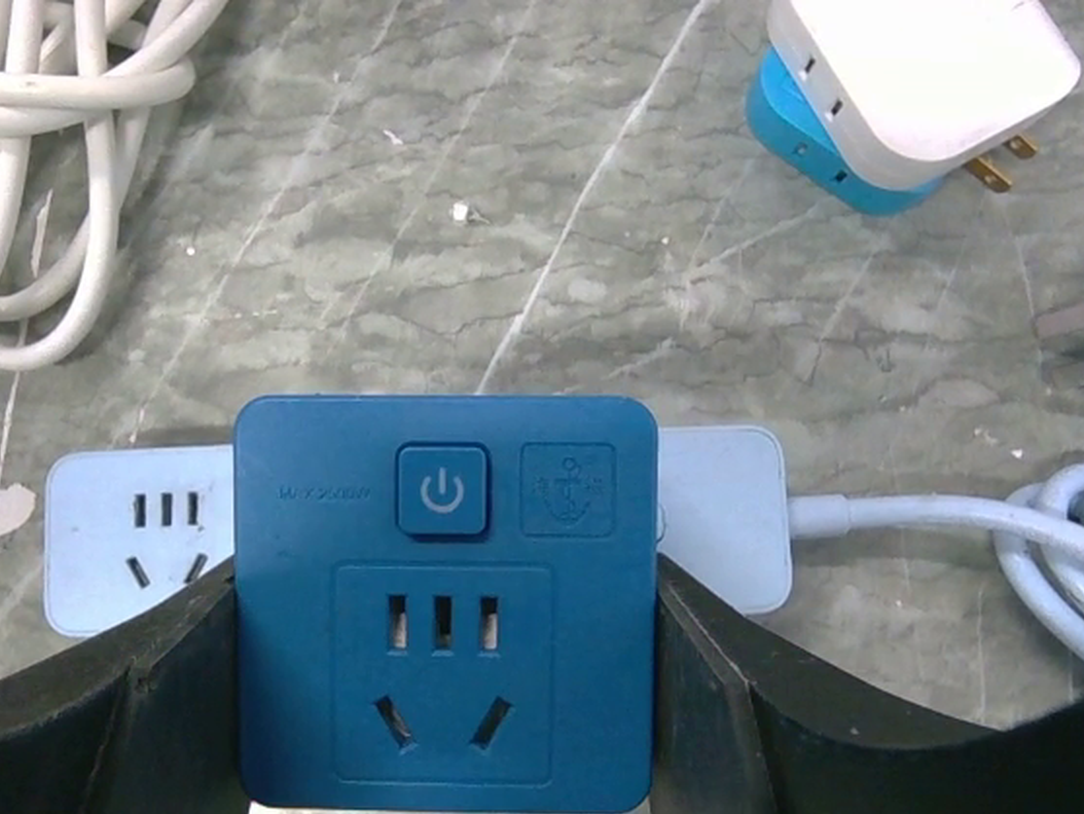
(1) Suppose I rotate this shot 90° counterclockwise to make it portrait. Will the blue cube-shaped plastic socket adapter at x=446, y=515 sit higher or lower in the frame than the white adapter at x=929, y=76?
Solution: Lower
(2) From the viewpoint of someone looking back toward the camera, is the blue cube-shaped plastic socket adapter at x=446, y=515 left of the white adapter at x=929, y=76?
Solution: No
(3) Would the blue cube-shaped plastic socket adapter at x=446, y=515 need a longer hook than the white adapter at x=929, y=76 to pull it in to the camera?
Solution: No
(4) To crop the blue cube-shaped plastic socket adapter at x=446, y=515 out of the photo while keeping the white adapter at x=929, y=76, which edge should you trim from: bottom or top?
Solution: Bottom
